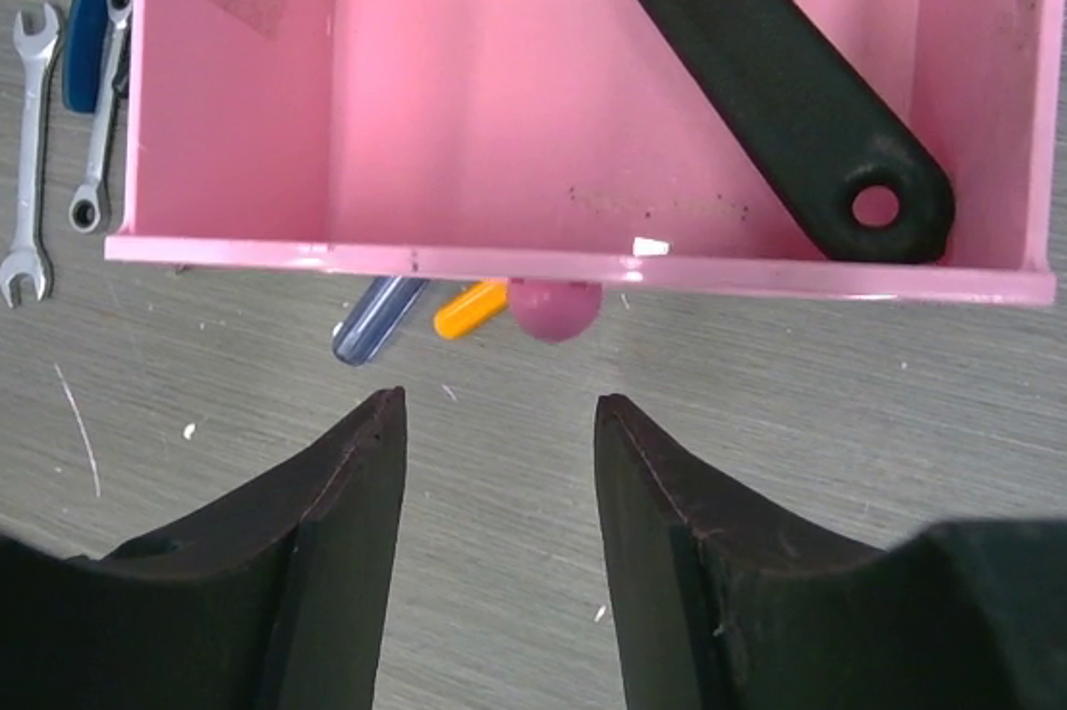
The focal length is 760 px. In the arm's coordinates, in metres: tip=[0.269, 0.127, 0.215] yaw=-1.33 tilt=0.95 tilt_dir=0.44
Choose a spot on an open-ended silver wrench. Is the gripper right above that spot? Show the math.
Open-ended silver wrench: pixel (27, 261)
Going straight down, the gripper lands at: (621, 376)
Error right in the picture ≈ -0.336 m
Error up in the picture ≈ 0.064 m
Picture right, in the arm's axes = (cos(yaw), sin(yaw)) = (cos(-1.33), sin(-1.33)) = (0.238, -0.971)
Picture up, in the arm's axes = (-sin(yaw), cos(yaw)) = (0.971, 0.238)
Move = error right × picture right + error up × picture up = -0.336 × (0.238, -0.971) + 0.064 × (0.971, 0.238) = (-0.018, 0.341) m
New position = tip + move = (0.269, 0.127) + (-0.018, 0.341) = (0.251, 0.468) m
Length of the move = √((-0.018)² + 0.341²) = 0.341 m
Lined up (within 0.02 m)? 0.341 ≥ 0.02, so no
